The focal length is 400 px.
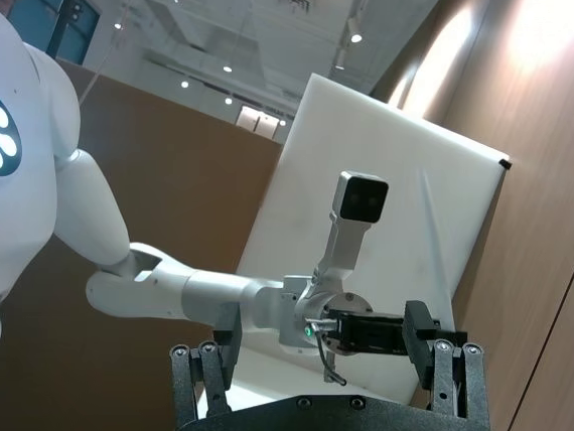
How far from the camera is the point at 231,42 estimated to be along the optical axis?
4918 mm

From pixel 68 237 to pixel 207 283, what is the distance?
0.187 metres

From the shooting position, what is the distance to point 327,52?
4.296 m

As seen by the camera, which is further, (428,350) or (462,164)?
(462,164)

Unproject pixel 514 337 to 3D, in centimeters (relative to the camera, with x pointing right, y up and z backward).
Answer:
(41.2, -22.2, -69.7)

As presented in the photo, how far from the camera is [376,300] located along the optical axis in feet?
3.098

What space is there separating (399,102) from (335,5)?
51.43 inches

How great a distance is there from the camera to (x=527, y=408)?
24.08 inches

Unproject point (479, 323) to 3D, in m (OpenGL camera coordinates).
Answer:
(0.406, -0.228, -0.812)

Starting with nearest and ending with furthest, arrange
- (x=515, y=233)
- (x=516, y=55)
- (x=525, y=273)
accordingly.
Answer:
(x=525, y=273), (x=515, y=233), (x=516, y=55)

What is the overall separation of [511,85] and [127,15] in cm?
485.0

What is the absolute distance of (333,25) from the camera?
3764 millimetres

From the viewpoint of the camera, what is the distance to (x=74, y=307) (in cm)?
96.5

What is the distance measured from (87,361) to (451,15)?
2.340m

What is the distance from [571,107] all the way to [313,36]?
3.661 metres

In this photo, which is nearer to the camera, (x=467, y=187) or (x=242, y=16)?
(x=467, y=187)

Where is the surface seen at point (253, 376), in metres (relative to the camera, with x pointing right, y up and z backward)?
(-0.073, -0.347, -0.846)

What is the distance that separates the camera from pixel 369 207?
0.358 meters

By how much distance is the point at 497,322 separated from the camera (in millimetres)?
756

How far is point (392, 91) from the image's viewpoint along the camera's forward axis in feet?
10.589

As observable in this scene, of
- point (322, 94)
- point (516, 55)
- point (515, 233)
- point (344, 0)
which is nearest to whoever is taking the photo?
point (515, 233)

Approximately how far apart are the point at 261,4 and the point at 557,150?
12.123ft
